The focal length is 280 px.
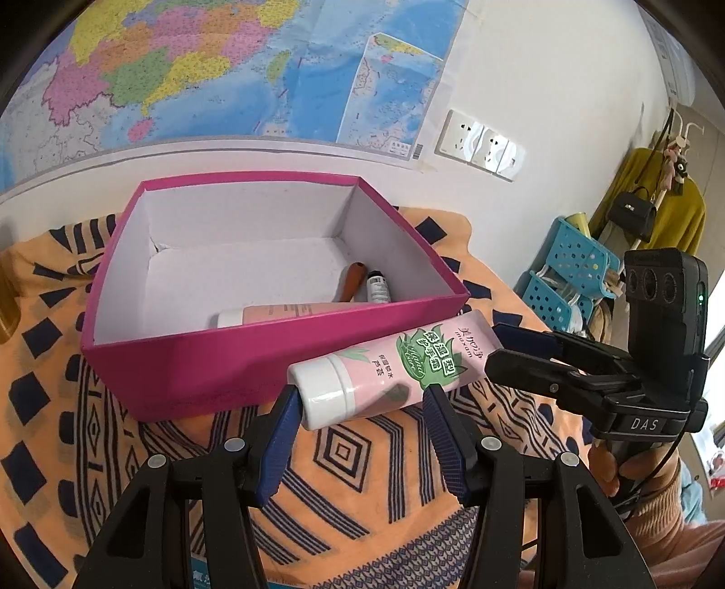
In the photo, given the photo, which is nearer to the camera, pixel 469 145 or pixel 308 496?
pixel 308 496

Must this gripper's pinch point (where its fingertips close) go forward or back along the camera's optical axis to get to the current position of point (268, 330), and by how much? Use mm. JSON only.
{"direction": "forward", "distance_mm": 20}

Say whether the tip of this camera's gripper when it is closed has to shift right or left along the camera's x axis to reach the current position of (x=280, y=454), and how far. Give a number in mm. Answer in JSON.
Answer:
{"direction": "left", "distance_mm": 28}

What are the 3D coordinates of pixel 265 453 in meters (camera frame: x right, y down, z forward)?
(-0.029, 0.040, 0.073)

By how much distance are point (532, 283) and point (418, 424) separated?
80.9cm

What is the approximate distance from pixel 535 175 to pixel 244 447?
2.479 ft

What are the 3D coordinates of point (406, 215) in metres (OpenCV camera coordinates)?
(0.073, -0.177, 0.454)

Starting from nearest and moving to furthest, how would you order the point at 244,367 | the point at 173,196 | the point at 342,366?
the point at 342,366 < the point at 244,367 < the point at 173,196

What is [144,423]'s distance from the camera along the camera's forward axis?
6.49 inches

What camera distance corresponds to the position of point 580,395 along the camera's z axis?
0.100 metres

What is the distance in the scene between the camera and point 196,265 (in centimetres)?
29.6

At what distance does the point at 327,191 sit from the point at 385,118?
0.148 meters

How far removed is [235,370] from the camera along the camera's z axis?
16.7 cm

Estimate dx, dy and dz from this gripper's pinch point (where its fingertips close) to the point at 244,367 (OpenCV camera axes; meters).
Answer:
(-0.077, -0.003, 0.038)

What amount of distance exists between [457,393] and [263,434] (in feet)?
0.794

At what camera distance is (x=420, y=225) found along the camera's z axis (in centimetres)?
47.6

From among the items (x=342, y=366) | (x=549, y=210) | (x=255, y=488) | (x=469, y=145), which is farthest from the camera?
(x=549, y=210)

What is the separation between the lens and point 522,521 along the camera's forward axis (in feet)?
0.143

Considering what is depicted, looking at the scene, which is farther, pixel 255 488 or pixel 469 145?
pixel 469 145

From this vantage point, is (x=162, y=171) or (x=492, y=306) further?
(x=492, y=306)

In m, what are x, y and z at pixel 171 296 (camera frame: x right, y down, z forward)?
(-0.212, -0.025, 0.256)

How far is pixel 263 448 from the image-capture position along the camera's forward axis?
0.074 m

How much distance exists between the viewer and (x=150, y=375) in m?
0.132

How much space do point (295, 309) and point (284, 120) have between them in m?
0.255

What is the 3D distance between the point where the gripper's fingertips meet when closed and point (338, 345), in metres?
0.071

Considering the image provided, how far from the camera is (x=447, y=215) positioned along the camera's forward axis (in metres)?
0.500

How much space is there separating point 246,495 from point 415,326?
0.189 meters
